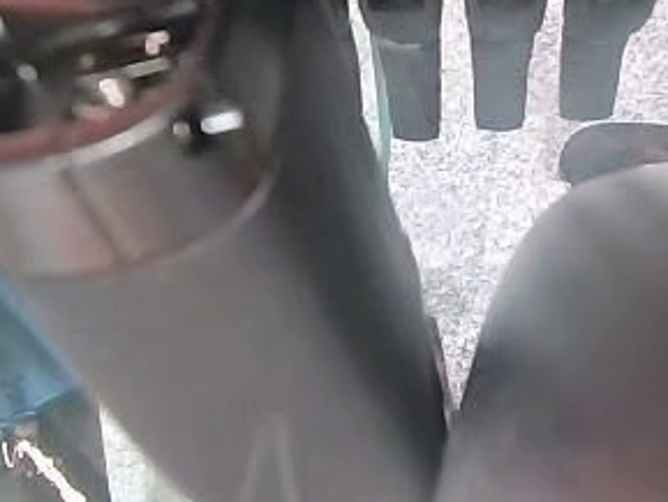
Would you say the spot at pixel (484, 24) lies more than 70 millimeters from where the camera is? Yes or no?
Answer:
yes
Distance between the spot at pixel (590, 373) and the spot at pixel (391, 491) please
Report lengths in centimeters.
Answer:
Roughly 2.9 centimeters.
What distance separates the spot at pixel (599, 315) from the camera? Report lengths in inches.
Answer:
Looks like 3.8 inches.
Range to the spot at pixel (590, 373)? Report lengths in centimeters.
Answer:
About 8.9 centimeters from the camera.
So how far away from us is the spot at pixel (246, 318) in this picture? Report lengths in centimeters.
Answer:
Maybe 6.3 centimeters.
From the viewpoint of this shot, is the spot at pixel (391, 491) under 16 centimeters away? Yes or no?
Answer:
yes
